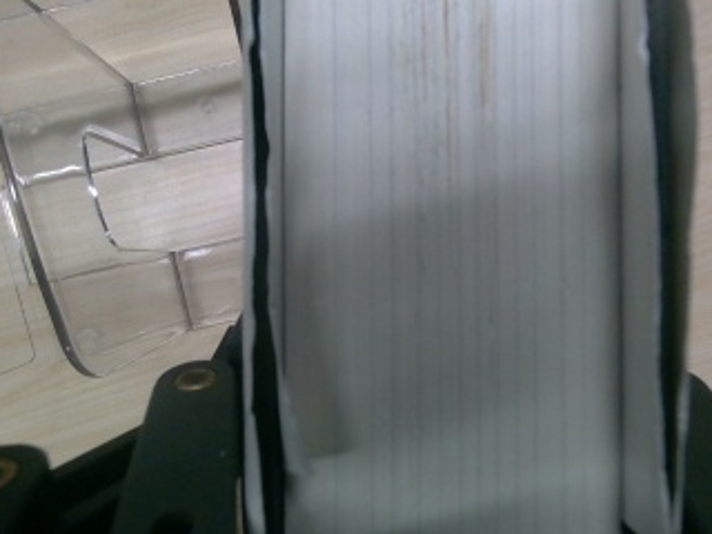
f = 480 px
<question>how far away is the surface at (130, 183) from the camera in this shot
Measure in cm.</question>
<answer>About 26.9cm.</answer>
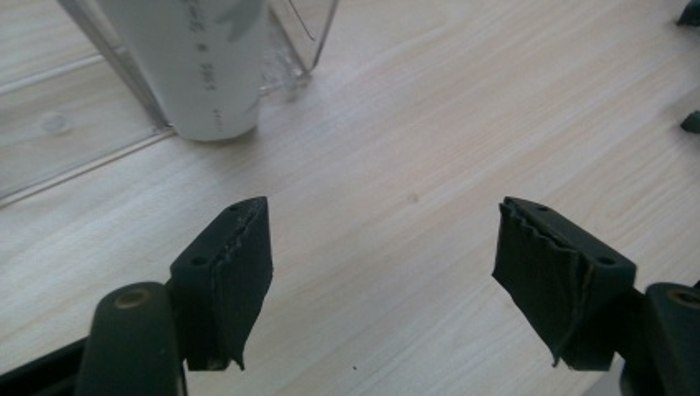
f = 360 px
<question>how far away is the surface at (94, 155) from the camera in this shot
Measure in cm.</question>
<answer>About 16.0cm.</answer>
